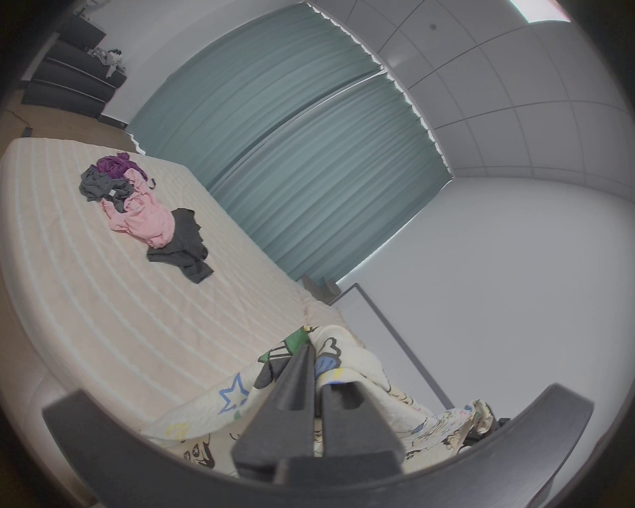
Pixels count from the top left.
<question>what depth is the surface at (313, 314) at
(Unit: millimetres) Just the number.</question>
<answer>1247</answer>
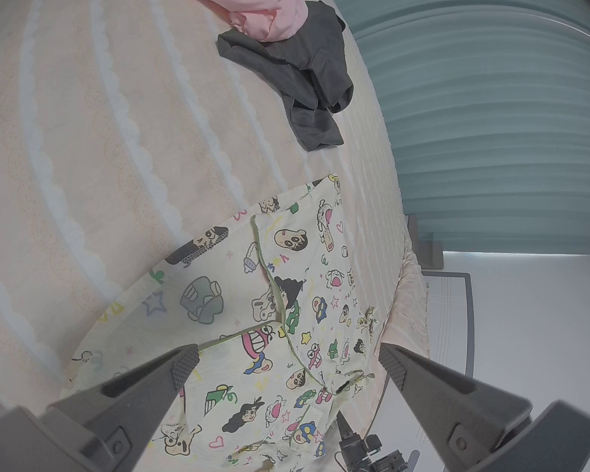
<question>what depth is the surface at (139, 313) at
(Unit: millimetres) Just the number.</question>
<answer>122</answer>
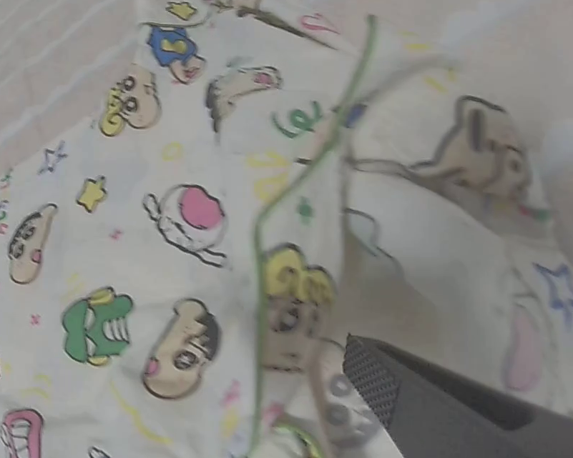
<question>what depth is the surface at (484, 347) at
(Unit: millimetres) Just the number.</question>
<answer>147</answer>
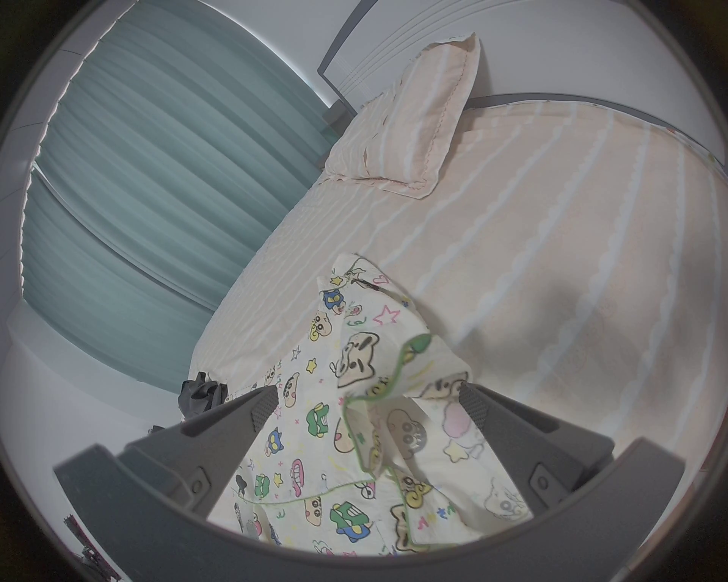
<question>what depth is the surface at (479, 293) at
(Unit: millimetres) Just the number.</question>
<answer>184</answer>
